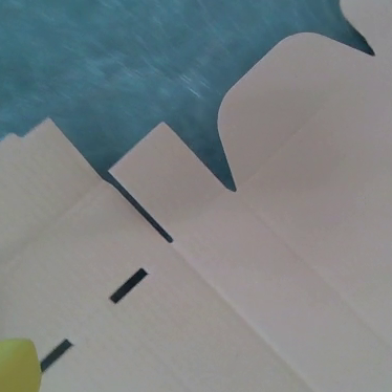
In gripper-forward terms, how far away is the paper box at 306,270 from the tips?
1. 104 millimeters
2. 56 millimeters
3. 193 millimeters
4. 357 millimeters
1
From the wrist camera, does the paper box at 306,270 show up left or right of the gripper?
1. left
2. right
2
